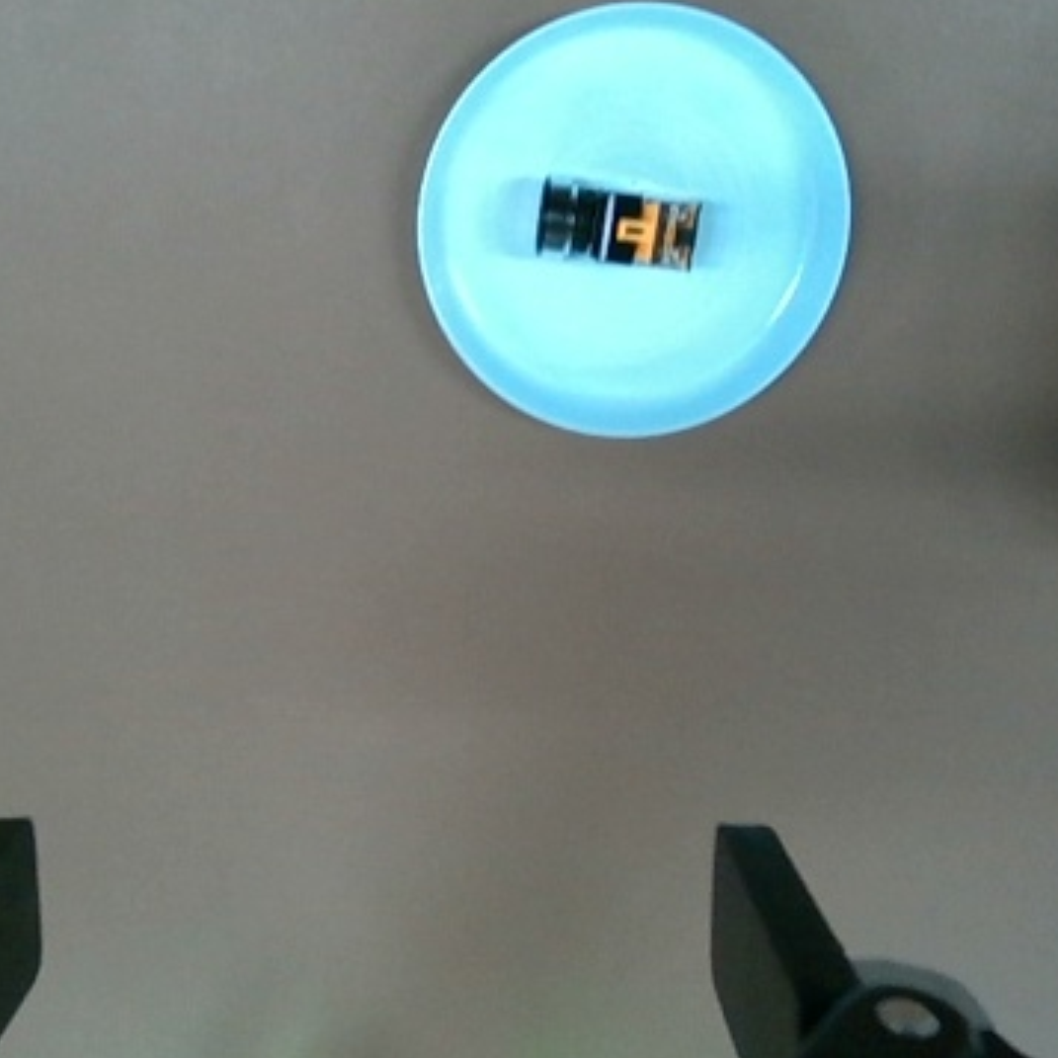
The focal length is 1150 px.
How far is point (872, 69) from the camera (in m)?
0.489
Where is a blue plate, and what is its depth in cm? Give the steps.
Location: (653, 99)
Endpoints: (634, 4), (634, 437)
Apparent size = 437 - 4 = 433 px
Physical size: about 18.6 cm
Distance = focal length * physical size / apparent size = 1150 * 18.6 / 433 = 49.4 cm
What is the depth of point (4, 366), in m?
0.547
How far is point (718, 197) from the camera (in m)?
0.502
